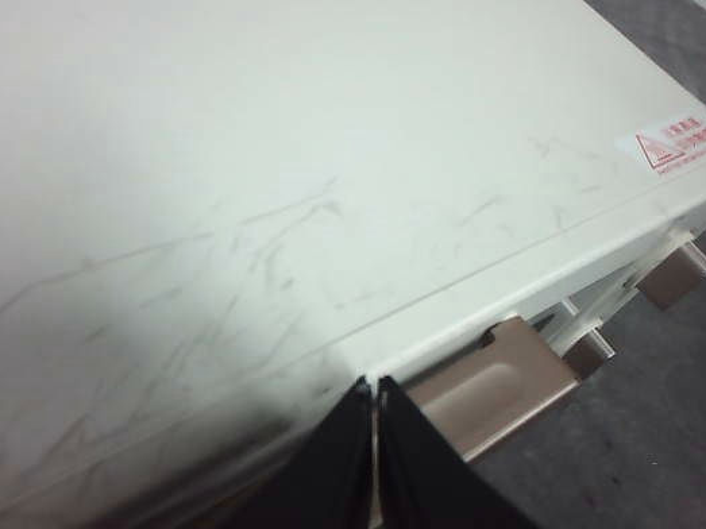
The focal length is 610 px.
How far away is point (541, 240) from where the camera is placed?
190mm

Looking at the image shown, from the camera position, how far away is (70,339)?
5.60 inches

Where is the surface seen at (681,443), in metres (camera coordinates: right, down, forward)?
(0.216, 0.118, 0.400)

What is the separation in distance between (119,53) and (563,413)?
330 mm

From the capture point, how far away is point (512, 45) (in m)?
0.253

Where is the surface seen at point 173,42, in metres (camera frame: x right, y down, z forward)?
(-0.061, -0.076, 0.211)

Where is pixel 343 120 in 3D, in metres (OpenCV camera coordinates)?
(-0.003, -0.048, 0.204)

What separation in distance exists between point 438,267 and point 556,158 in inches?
2.88

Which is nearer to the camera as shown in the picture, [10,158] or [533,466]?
[10,158]

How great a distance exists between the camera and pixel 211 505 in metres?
0.141

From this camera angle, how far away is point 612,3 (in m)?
0.764

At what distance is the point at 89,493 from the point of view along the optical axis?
12.5 cm

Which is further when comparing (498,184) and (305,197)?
(498,184)

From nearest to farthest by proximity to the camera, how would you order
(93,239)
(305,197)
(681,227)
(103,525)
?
(103,525)
(93,239)
(305,197)
(681,227)

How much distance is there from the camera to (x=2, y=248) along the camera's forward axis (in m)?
0.153

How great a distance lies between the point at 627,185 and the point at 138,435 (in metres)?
0.176

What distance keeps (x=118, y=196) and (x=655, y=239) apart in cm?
18.6

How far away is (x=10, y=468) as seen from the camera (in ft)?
0.410

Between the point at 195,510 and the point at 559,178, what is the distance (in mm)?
152

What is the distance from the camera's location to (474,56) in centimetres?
24.2

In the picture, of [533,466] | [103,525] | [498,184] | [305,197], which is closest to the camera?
[103,525]

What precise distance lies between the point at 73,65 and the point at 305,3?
0.092 meters
